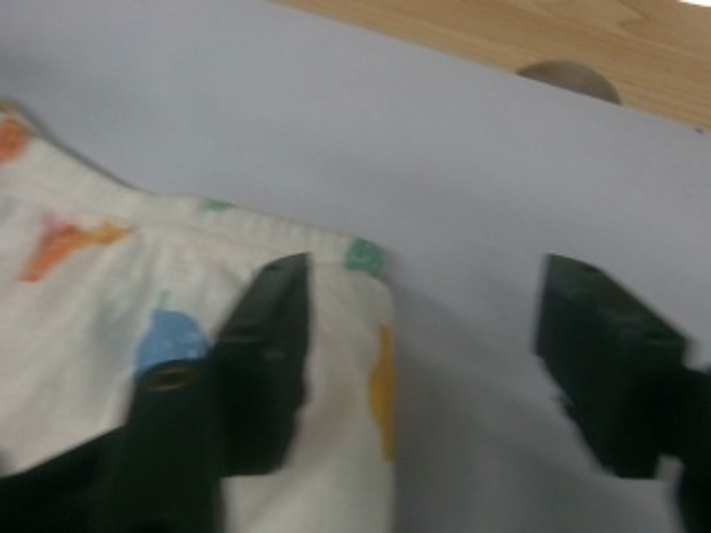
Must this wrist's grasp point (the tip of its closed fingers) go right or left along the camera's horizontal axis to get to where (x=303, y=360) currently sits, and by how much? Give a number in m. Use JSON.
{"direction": "left", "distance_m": 0.023}

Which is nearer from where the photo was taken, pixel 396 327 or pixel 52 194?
pixel 396 327

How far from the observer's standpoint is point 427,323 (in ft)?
0.471

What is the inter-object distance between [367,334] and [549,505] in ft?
0.207

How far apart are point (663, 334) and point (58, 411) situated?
128 mm

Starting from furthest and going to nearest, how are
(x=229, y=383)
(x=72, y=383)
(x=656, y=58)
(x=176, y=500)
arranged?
(x=656, y=58) → (x=72, y=383) → (x=229, y=383) → (x=176, y=500)

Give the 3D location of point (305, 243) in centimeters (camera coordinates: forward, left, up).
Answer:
(15.2, 1.5, 0.7)

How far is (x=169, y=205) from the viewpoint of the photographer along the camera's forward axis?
0.166 metres

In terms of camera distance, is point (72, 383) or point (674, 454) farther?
point (72, 383)

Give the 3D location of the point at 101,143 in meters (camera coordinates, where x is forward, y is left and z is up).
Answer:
(0.186, 0.096, 0.046)

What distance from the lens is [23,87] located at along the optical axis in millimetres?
203

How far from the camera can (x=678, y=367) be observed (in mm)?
67

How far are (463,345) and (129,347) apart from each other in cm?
9.2

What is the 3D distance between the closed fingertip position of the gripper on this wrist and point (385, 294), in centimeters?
3.6

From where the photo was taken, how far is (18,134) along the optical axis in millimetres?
189

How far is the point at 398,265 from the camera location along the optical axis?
152mm

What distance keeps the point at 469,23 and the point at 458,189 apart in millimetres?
103

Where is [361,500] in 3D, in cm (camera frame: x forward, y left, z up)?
(10.0, -0.1, -4.9)

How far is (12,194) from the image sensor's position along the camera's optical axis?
0.580 feet

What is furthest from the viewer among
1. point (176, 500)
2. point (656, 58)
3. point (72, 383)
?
point (656, 58)

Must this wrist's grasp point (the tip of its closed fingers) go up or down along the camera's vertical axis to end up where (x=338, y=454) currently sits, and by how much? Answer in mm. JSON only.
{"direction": "down", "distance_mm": 34}

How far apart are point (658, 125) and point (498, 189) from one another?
0.215 ft

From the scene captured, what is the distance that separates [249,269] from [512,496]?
9.5 centimetres

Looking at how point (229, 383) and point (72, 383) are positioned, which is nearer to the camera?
point (229, 383)

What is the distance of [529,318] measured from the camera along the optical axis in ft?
0.462

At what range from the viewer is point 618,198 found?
0.155 metres

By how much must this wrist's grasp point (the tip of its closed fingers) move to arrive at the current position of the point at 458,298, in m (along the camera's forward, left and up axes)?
(0.034, -0.018, -0.003)
